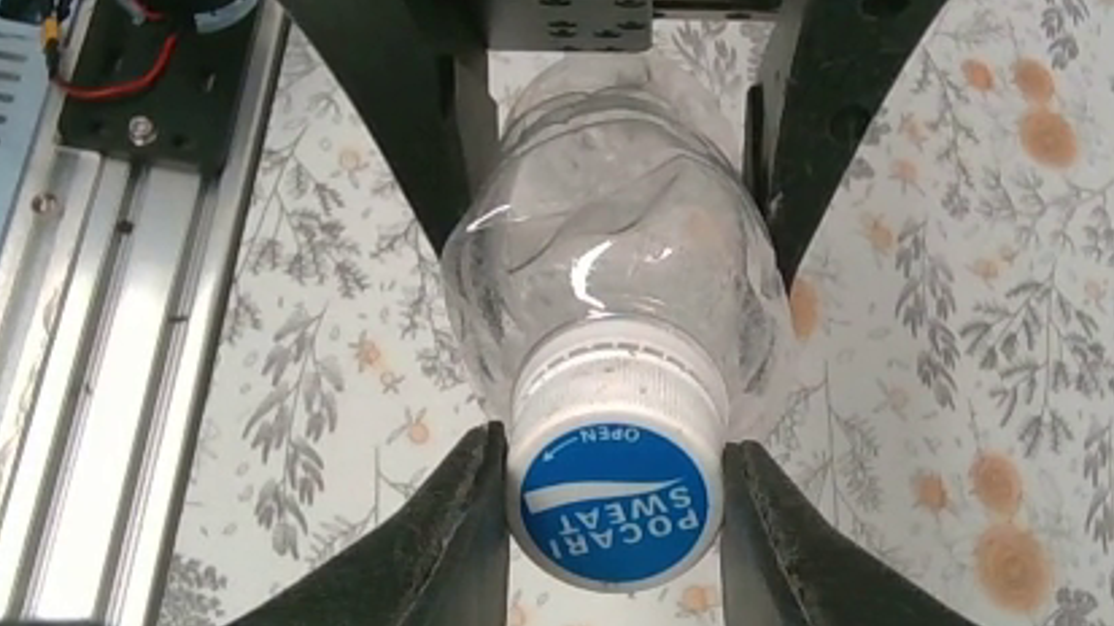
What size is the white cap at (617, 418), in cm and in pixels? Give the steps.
Physical span ~ 3.7 cm
Opposite edges: (617, 319), (617, 589)
Span in the image = 589 - 319 = 270 px
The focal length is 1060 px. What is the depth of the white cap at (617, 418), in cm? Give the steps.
Distance = focal length * physical span / span in the image = 1060 * 3.7 / 270 = 14.5 cm
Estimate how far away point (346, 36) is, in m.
0.176
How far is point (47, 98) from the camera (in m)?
0.473
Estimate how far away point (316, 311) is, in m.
0.469
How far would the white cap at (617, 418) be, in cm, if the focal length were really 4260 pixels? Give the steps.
Distance = focal length * physical span / span in the image = 4260 * 3.7 / 270 = 58.4 cm
